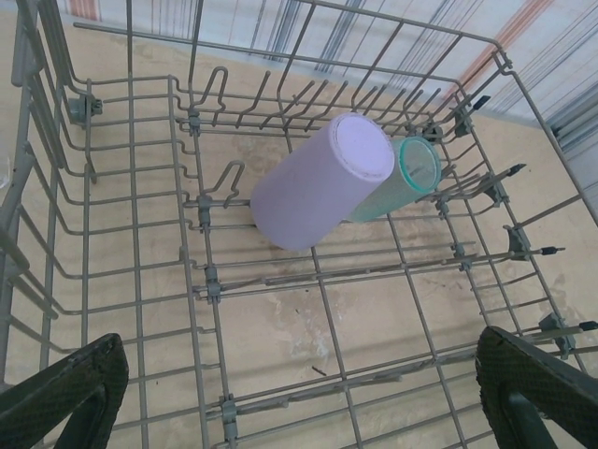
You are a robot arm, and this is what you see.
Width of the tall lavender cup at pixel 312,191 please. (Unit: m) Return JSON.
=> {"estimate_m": 0.069}
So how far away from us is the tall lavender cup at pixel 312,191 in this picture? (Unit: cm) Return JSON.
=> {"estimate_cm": 28.8}
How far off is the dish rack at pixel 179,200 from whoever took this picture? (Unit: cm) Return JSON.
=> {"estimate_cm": 33.0}
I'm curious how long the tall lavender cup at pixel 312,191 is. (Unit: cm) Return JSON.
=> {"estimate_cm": 14.2}
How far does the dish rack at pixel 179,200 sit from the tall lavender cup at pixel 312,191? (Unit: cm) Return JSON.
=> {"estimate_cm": 12.5}
